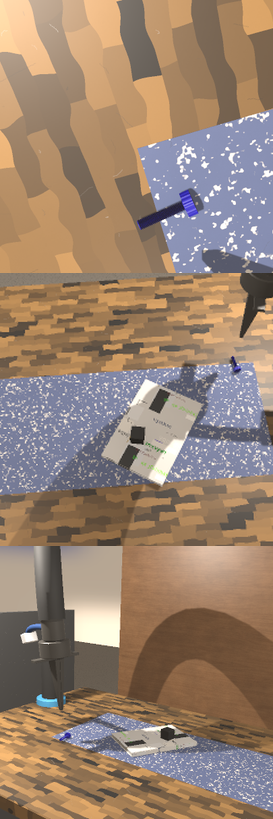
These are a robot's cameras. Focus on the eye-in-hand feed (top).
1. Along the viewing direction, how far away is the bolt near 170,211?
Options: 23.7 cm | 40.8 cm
23.7 cm
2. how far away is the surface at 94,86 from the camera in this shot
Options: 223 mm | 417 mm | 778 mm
223 mm
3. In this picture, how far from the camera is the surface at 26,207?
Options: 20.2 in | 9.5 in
9.5 in
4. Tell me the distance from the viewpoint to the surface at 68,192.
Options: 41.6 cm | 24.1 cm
24.1 cm
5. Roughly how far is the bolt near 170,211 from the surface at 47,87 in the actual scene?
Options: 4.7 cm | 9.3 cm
9.3 cm
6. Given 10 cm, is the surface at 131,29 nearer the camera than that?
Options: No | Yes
No
